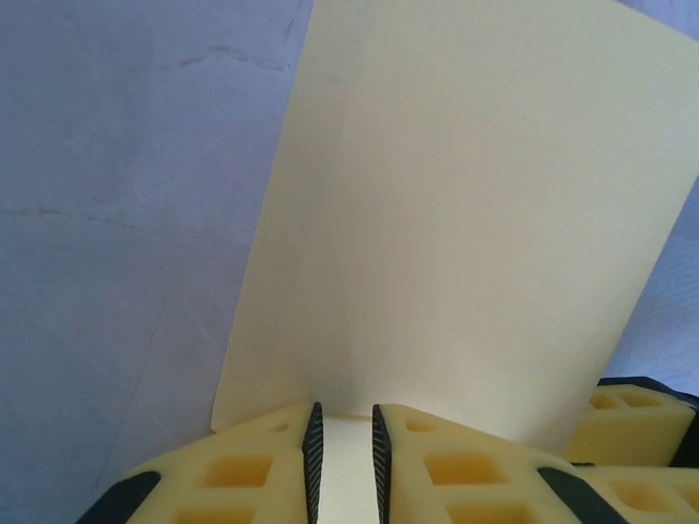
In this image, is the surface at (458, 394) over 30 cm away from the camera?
No.
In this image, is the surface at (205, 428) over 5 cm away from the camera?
Yes.
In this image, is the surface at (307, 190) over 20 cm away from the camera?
No.
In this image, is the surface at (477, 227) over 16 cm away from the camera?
No.
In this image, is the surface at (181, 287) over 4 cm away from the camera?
Yes.
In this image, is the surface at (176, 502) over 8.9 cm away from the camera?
No.
